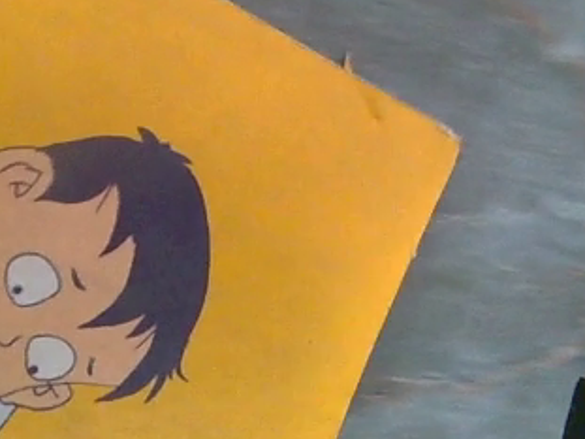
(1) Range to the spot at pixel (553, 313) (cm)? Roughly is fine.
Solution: Approximately 18 cm.
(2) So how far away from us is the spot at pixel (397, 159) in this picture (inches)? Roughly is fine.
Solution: 5 in or so.
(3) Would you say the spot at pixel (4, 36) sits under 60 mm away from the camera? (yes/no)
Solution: No.
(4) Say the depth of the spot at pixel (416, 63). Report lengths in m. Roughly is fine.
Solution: About 0.14 m from the camera.
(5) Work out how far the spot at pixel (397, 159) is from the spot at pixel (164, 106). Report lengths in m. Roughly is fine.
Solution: It comes to 0.04 m.
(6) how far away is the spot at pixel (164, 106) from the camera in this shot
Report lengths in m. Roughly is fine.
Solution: It's roughly 0.10 m from the lens.
